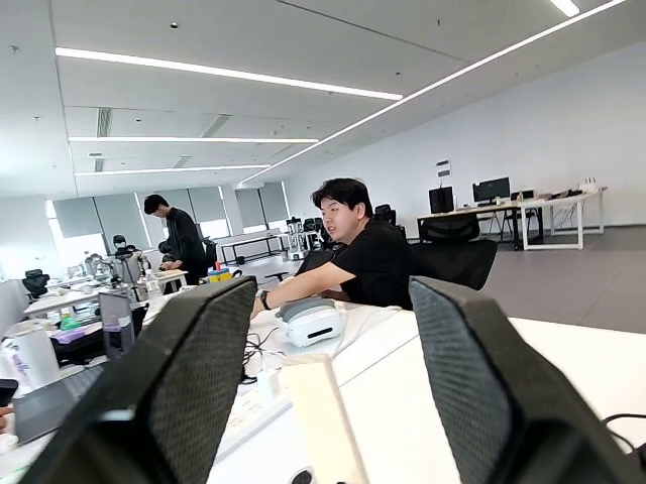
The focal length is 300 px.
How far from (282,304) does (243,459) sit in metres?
0.58

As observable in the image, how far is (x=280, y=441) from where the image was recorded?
49.1 centimetres

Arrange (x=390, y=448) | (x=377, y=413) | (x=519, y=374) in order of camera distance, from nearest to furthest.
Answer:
(x=519, y=374) < (x=390, y=448) < (x=377, y=413)

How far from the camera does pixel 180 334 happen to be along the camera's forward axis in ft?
0.20

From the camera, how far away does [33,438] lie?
622 mm

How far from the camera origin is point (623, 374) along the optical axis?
48.3 centimetres

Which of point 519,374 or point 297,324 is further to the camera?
point 297,324

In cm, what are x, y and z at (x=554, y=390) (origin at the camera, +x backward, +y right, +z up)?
(-5.1, 3.7, -2.1)

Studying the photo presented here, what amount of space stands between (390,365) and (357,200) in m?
0.66

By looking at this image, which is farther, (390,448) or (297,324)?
(297,324)

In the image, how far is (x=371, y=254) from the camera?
105.9 centimetres

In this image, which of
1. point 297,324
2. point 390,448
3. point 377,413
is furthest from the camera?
point 297,324

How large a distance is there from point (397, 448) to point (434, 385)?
1.373 feet

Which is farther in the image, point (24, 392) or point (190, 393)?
point (24, 392)

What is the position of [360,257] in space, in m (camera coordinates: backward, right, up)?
(-1.061, 0.109, 0.024)

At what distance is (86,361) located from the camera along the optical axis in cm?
103.0

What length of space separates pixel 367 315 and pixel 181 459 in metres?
0.94

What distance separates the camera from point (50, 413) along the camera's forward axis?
71.0cm

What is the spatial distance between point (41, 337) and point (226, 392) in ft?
3.98

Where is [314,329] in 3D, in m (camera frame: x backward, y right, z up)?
(-0.808, -0.040, -0.172)

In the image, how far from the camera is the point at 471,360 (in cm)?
6.3

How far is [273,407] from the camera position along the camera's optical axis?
552mm

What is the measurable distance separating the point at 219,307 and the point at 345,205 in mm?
1062
